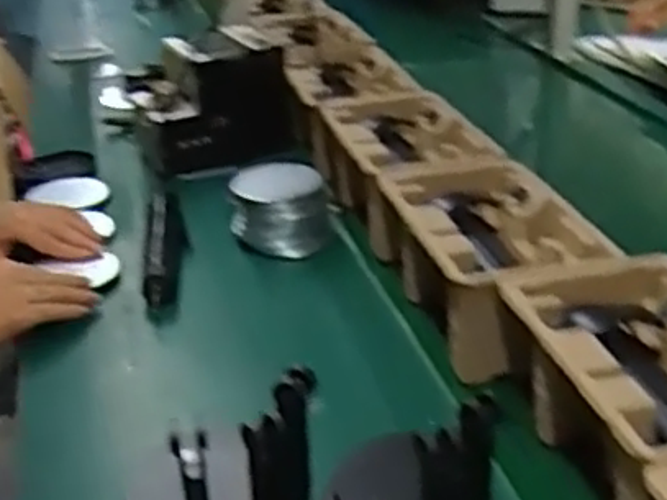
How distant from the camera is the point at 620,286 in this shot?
75.0 centimetres

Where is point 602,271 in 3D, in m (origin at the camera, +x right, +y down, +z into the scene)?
(0.208, 0.016, 0.760)

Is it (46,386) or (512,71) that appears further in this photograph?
(512,71)

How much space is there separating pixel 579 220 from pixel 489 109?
1145mm

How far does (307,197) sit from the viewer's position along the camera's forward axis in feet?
3.217

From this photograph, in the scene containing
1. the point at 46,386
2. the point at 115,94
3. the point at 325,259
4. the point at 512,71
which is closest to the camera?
the point at 46,386

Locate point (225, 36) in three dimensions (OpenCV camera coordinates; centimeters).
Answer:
(-14.4, -28.1, 124.5)

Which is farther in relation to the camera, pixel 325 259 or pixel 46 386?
pixel 325 259

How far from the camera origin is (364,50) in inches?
50.38

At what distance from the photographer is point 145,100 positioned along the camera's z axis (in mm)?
1225

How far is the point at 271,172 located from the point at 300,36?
45.4 cm

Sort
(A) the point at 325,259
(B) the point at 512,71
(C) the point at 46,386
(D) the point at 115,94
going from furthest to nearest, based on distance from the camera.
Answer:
(B) the point at 512,71, (D) the point at 115,94, (A) the point at 325,259, (C) the point at 46,386

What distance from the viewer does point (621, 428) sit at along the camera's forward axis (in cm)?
58.3

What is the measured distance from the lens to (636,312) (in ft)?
2.373

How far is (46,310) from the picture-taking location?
866mm

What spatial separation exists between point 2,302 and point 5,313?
1.1cm

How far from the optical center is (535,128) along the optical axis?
192.7cm

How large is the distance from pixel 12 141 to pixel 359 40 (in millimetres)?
507

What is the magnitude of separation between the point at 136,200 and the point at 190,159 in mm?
111

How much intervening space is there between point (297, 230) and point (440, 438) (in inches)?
17.66

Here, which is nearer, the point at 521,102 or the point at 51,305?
the point at 51,305

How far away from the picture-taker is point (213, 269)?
1005 mm

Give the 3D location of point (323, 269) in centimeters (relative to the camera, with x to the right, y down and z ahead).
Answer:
(-1.1, 2.0, 97.8)
